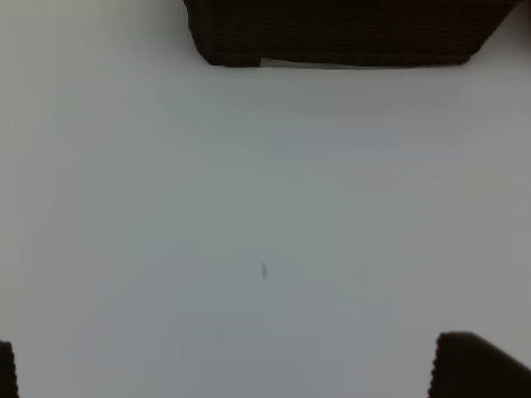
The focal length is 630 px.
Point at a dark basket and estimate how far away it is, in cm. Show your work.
Pixel: (336, 23)
Edge pixels: (186, 8), (512, 8)
Size in pixels = 512 - 186 = 326 px
Real size: about 24.7 cm
Distance from the camera = focal length * real size / size in pixels = 630 * 24.7 / 326 = 47.7 cm
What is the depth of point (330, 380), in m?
0.378
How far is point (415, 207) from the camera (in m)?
0.456
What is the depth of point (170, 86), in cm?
51.1
